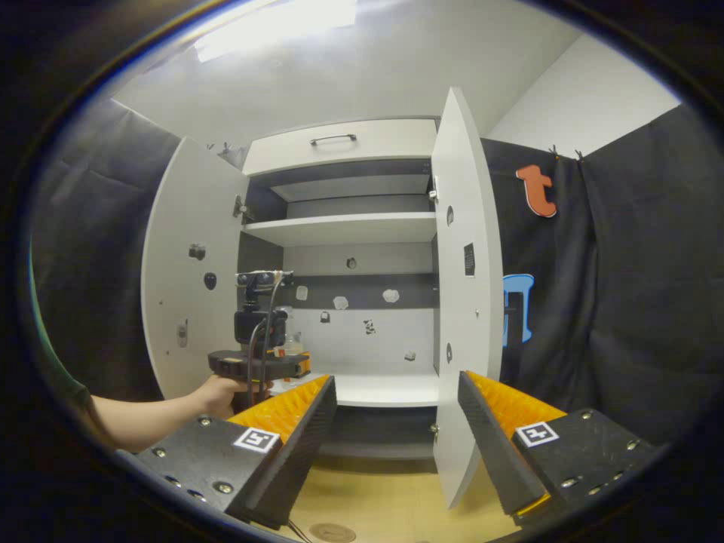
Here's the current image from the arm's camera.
measured depth of the drawer at x=339, y=144 (cm): 52
nearer the camera, the spot at pixel x=241, y=120 or the spot at pixel x=374, y=305: spot at pixel x=374, y=305
the spot at pixel x=284, y=305 depth value (cm): 78
the spot at pixel x=528, y=420 depth from viewpoint (cm): 7
